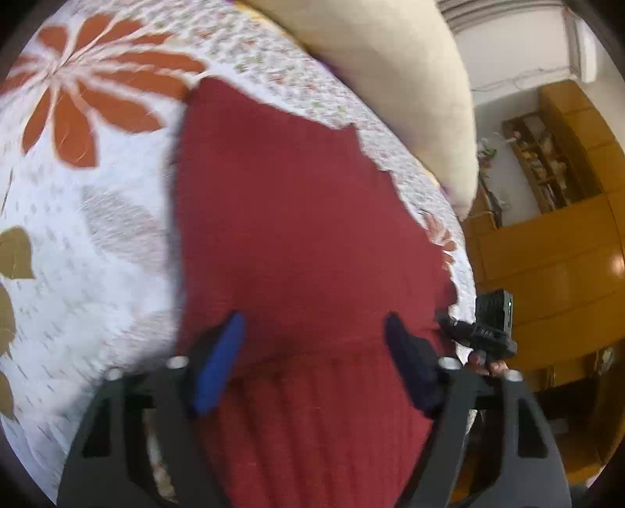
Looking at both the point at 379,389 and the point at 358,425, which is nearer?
the point at 358,425

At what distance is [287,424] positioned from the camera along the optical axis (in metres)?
0.108

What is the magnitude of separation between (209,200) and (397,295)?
7.94 inches

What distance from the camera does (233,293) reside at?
11.3 cm

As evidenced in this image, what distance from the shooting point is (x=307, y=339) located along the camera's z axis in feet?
0.449

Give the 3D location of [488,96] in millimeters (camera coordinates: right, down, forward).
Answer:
(1665, -1530, 1422)

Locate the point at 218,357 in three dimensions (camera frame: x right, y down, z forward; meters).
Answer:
(-0.036, 0.038, 0.080)

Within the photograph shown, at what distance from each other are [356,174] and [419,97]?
294 mm

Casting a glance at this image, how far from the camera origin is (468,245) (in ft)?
5.260

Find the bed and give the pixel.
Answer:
(98, 242)

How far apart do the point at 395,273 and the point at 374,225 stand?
5.7 cm

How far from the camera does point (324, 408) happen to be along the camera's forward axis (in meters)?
0.130

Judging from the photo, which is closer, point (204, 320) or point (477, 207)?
point (204, 320)

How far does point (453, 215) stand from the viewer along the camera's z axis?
2.531 ft

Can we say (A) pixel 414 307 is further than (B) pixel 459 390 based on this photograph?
Yes

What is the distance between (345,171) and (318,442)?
23.8cm

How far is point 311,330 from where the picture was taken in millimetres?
141

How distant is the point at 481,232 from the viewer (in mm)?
1543
